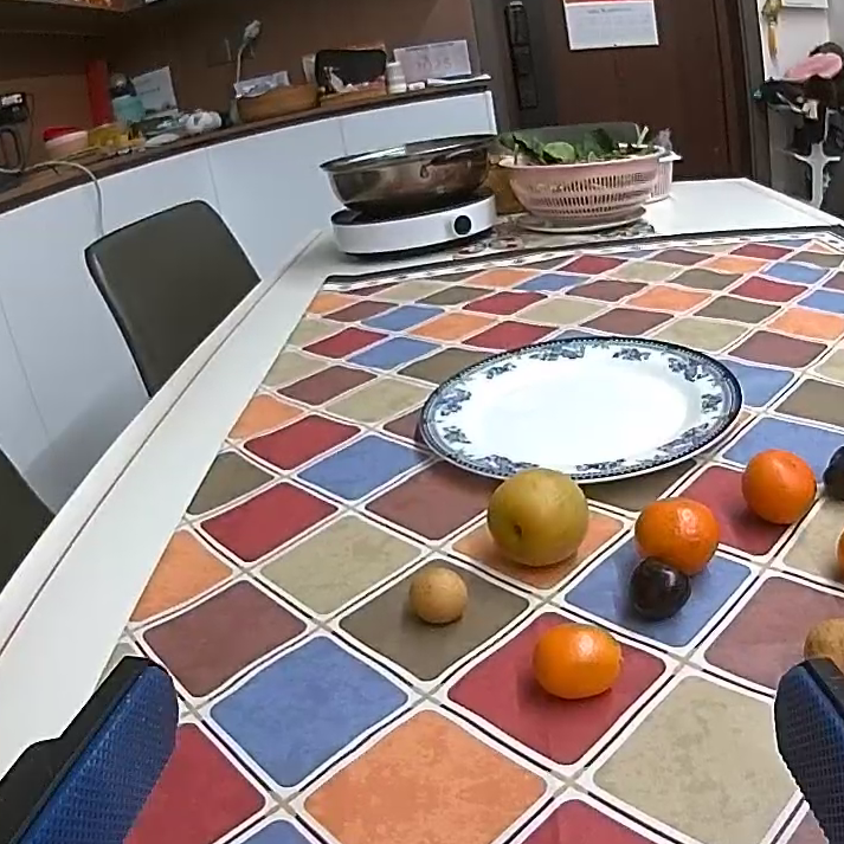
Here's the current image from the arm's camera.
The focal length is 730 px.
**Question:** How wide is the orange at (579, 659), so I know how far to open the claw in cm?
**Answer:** approx. 3.4 cm

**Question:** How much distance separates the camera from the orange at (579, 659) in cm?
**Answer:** approx. 27.1 cm

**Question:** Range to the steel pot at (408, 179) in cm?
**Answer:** approx. 95.8 cm

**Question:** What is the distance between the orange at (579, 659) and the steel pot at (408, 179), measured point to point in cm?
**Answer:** approx. 84.0 cm

